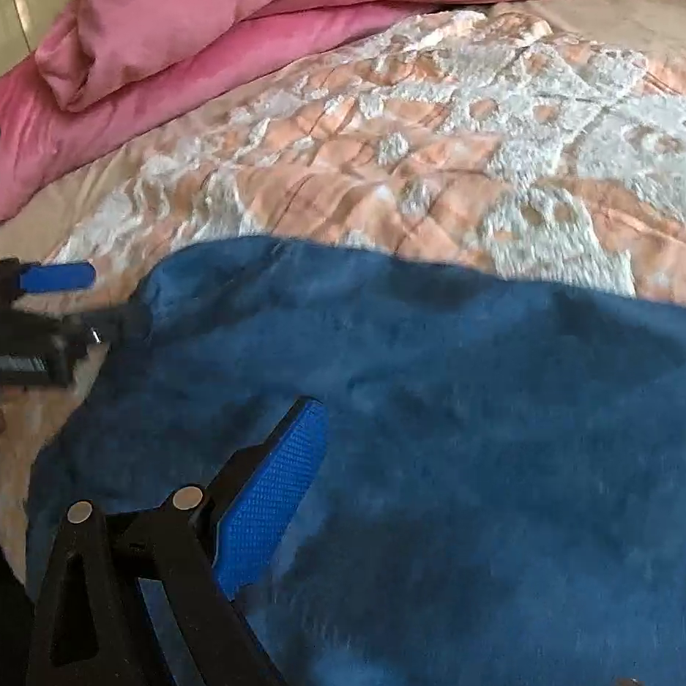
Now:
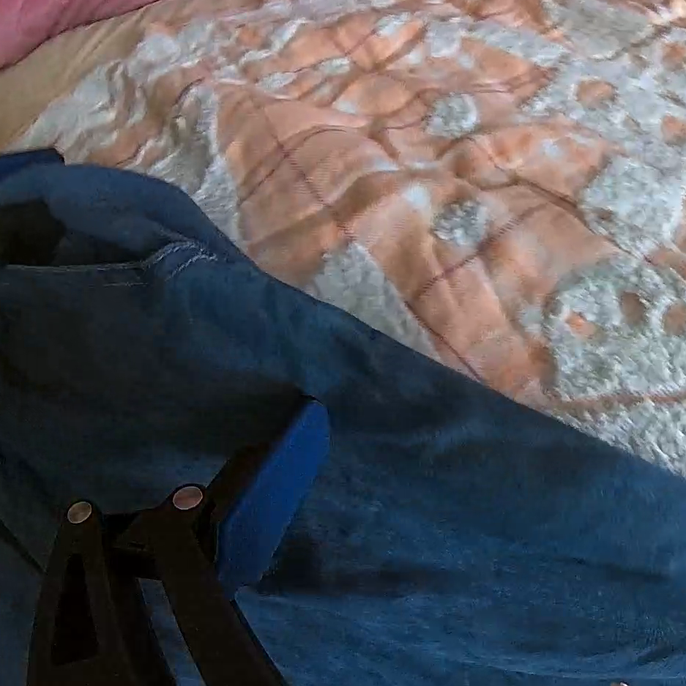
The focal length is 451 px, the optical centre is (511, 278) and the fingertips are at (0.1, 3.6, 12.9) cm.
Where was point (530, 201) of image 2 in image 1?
[452, 176]
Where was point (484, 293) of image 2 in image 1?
[437, 233]
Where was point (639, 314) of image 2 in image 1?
[538, 217]
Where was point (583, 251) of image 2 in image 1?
[491, 192]
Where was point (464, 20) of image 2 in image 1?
[382, 89]
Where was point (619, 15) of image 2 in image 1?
[489, 51]
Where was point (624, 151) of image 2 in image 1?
[510, 137]
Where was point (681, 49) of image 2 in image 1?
[538, 58]
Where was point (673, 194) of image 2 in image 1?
[551, 151]
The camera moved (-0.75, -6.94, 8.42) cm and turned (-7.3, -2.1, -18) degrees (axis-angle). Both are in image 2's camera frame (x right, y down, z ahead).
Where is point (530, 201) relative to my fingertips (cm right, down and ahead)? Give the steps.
In image 1: (452, 176)
Lens distortion: small
With the camera's turn undone = (452, 176) rotated by (7.3, 2.1, 18) degrees = (511, 103)
Disparity in y = 103 - 201 = -98 px
Pixels from centre = 103 - 278 = -175 px
Depth = (focal length * move down - pixels from centre * move ahead) / disparity = (451 * (-6.94) - (-175) * 8.42) / (-98) = (-3129.94 - (-1473.5)) / (-98) = -1656.44 / (-98) = 16.9 cm
Right of the camera = (x - centre x) * depth / focal length = (530 - 511) * 16.9 / 451 = 0.7 cm
Down from the camera = (y - centre y) * depth / focal length = (201 - 278) * 16.9 / 451 = -2.9 cm
From the fingertips = (right, down, depth) - fingertips = (0.7, -2.9, 16.9) - (0.1, 3.6, 12.9) = (0.6, -6.5, 4.0) cm
Between the fingers? no
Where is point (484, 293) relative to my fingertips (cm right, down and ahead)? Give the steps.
In image 1: (437, 233)
Lens distortion: small
With the camera's turn undone = (437, 233) rotated by (7.3, 2.1, 18) degrees = (479, 156)
Disparity in y = 156 - 293 = -137 px
Pixels from centre = 156 - 278 = -122 px
Depth = (focal length * move down - pixels from centre * move ahead) / disparity = (451 * (-6.94) - (-122) * 8.42) / (-137) = (-3129.94 - (-1027.24)) / (-137) = -2102.7 / (-137) = 15.3 cm
Right of the camera = (x - centre x) * depth / focal length = (484 - 511) * 15.3 / 451 = -0.9 cm
Down from the camera = (y - centre y) * depth / focal length = (293 - 278) * 15.3 / 451 = 0.5 cm
From the fingertips = (right, down, depth) - fingertips = (-0.9, 0.5, 15.3) - (0.1, 3.6, 12.9) = (-1.0, -3.1, 2.4) cm
Between the fingers? no
